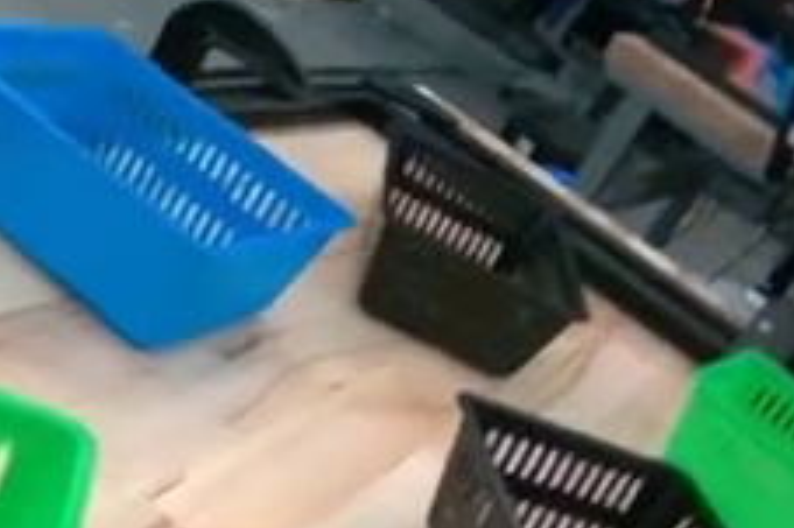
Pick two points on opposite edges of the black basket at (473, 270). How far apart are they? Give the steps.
Actual size: about 10.3 cm
Edges: (386, 215), (583, 314)
Apparent size = sqrt((583 - 386)^2 + (314 - 215)^2) = 220 px
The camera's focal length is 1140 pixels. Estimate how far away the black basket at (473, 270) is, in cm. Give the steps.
Depth = focal length * actual size / apparent size = 1140 * 10.3 / 220 = 53.4 cm
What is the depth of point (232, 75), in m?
0.716
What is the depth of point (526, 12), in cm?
516.4
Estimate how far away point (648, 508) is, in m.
0.452
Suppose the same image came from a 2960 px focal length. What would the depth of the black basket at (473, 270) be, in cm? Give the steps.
Depth = focal length * actual size / apparent size = 2960 * 10.3 / 220 = 138.6 cm
